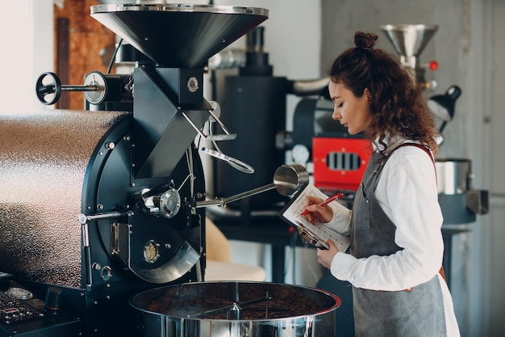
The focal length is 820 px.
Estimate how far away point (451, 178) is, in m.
4.078
